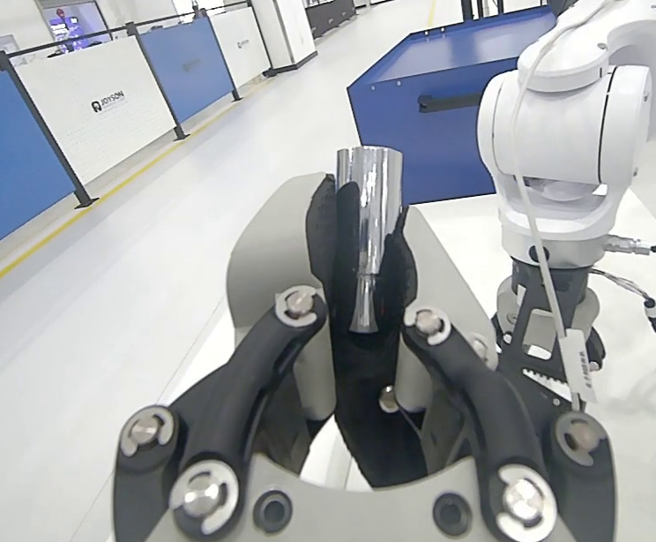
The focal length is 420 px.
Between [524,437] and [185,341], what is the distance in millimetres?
1704

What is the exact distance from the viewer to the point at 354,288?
11.0 centimetres

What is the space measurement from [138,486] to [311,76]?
604.7 cm

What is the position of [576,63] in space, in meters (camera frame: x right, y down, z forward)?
(0.146, -0.121, 0.221)

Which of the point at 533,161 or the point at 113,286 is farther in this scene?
the point at 113,286

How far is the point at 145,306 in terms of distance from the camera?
1952 mm

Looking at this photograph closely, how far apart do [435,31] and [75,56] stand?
3.58m

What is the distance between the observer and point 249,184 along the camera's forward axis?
2818 mm

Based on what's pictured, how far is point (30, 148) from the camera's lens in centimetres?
312.1

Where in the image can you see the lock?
[369,182]

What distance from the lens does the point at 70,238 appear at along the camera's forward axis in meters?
2.94

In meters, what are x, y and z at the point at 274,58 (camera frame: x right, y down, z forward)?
(-0.812, -3.142, 6.011)

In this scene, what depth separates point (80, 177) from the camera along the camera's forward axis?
11.784 ft

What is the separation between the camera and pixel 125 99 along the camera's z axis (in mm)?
3957

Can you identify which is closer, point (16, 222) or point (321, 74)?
point (16, 222)

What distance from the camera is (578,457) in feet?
0.23

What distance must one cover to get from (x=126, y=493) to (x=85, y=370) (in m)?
1.89
